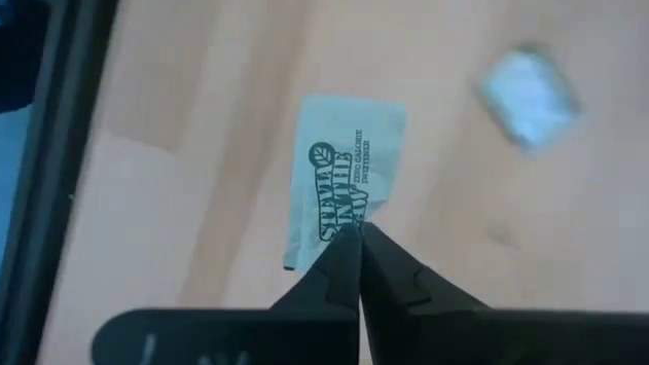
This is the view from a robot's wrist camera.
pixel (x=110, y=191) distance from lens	0.180 meters
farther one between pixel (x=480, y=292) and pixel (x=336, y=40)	pixel (x=480, y=292)
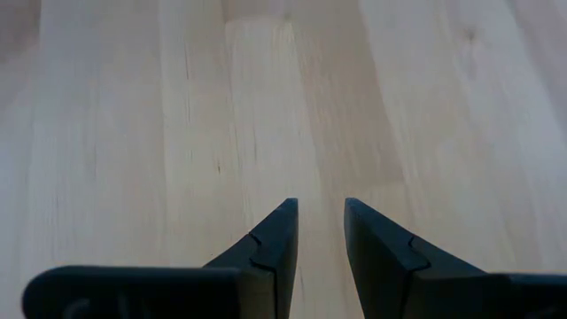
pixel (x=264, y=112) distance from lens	0.187 meters
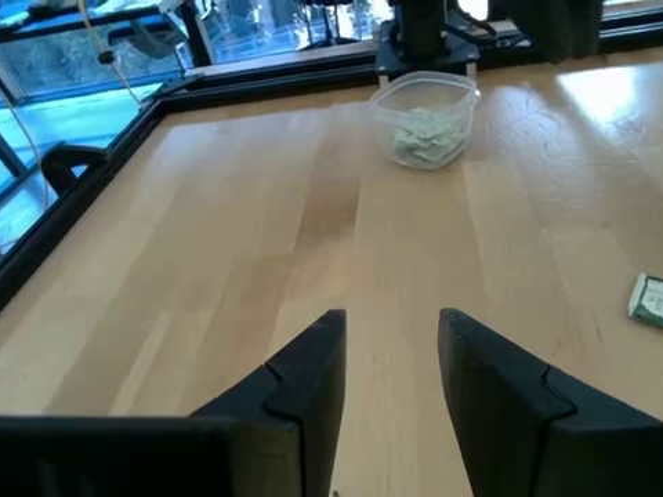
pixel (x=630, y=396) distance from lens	0.220 meters
